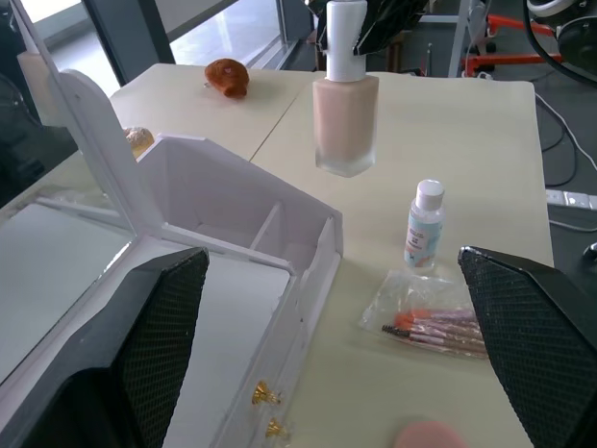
### Which of pixel <529, 167> and the brown toy near <228, 75> is at the greater distance from the camera? Answer in JSON.
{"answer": "brown toy near <228, 75>"}

### Estimate the camera's range to pixel <104, 286>. I need it in centimeters. A rough figure will do. Answer in JSON.
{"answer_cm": 26}

### Tell me if pixel <536, 174> is beyond 33 centimetres from the camera. Answer in JSON.
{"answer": true}

### How much farther than pixel <161, 332> is pixel <11, 386> from the camera (centimeters)? A rough figure will do. Answer in JSON.
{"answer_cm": 14}

